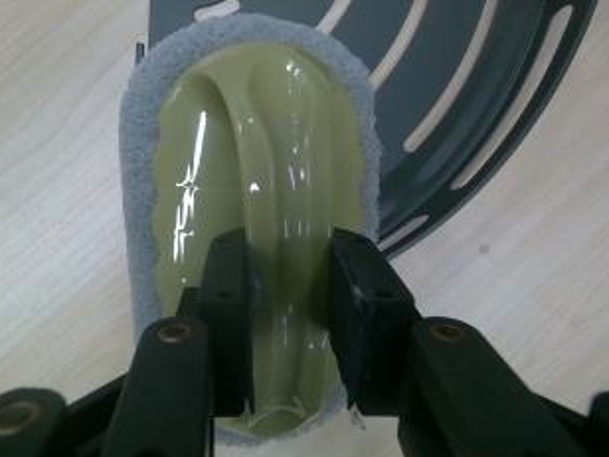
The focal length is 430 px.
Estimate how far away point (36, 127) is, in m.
0.220
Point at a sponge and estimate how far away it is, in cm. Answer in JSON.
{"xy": [216, 34], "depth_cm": 10.9}
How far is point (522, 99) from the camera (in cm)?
24.9
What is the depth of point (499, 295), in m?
0.263
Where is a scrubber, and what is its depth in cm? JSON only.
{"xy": [252, 149], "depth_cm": 9.1}
